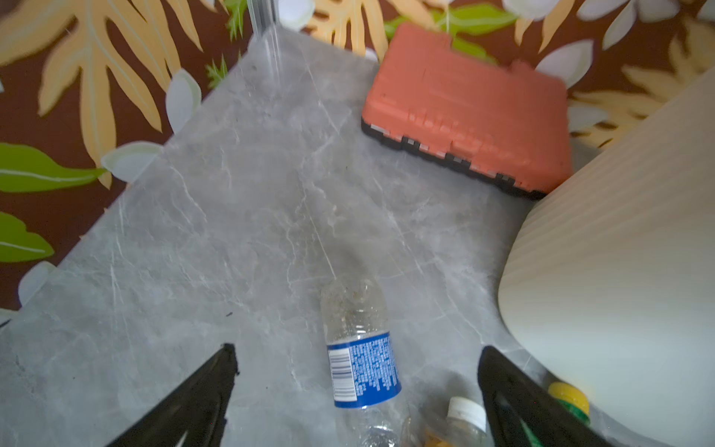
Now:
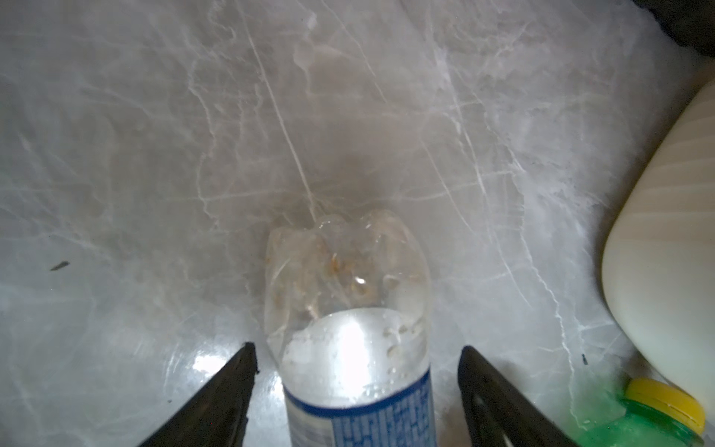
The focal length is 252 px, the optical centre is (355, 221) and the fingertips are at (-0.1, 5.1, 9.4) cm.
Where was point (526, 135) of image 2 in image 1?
[439, 243]
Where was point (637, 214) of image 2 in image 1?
[511, 273]
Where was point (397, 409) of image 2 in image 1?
[373, 344]
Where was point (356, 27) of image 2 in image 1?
[352, 207]
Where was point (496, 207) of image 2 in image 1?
[430, 280]
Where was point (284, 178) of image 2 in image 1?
[324, 271]
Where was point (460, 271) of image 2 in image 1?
[416, 315]
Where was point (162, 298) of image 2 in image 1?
[268, 330]
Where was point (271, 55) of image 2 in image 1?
[318, 222]
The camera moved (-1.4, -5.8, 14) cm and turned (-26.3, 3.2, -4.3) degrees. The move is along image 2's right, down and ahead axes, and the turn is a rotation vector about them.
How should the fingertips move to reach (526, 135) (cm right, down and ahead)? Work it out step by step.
Same point in image 1: (439, 243)
Lens distortion: small
Without the rotation = (439, 243) rotated by (26.3, -3.2, 4.3) degrees = (431, 130)
Shift in x = 431 − 526 = -95 px
Pixels from centre = 431 − 355 = 76 px
Depth = (focal length × move right − pixels from centre × move ahead) ÷ shift = (252 × (-1.4) − 76 × 14) ÷ (-95) = (-352.8 − 1064) ÷ (-95) = -1416.8 ÷ (-95) = 14.9 cm
Right of the camera ≈ 10.1 cm
Down from the camera ≈ -4.7 cm
From the fingertips = (right, down, depth) − fingertips = (10.1, -4.7, 14.9) − (-0.1, 5.1, 9.4) = (10.2, -9.8, 5.5) cm
Between the fingers? no
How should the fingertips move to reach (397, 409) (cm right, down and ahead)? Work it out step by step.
Same point in image 1: (373, 344)
Lens distortion: small
Without the rotation = (373, 344) rotated by (26.3, -3.2, 4.3) degrees = (353, 220)
Shift in y = 220 − 409 = -189 px
Pixels from centre = 220 − 221 = -1 px
Depth = (focal length × move down − pixels from centre × move ahead) ÷ shift = (252 × (-5.8) − (-1) × 14) ÷ (-189) = (-1461.6 − (-14)) ÷ (-189) = -1447.6 ÷ (-189) = 7.7 cm
Right of the camera ≈ 1.3 cm
Down from the camera ≈ 5.4 cm
From the fingertips = (right, down, depth) − fingertips = (1.3, 5.4, 7.7) − (-0.1, 5.1, 9.4) = (1.4, 0.3, -1.7) cm
Between the fingers? yes
